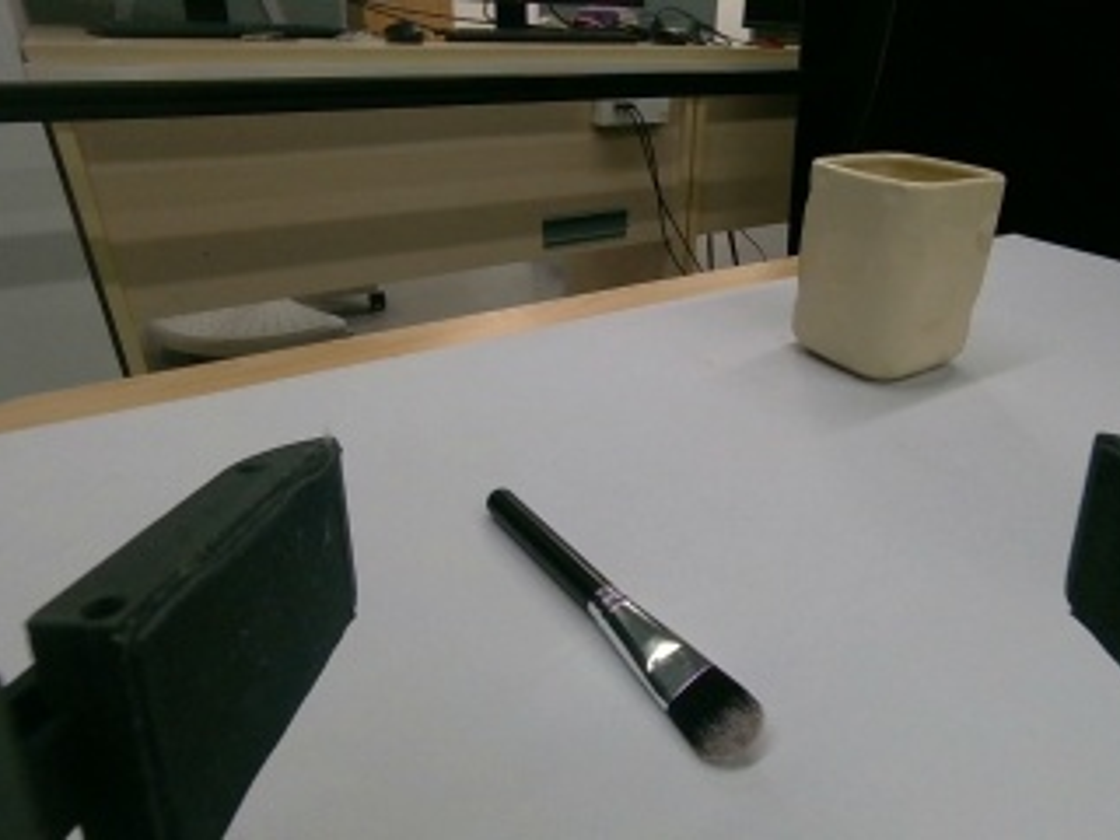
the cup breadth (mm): 98
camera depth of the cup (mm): 378
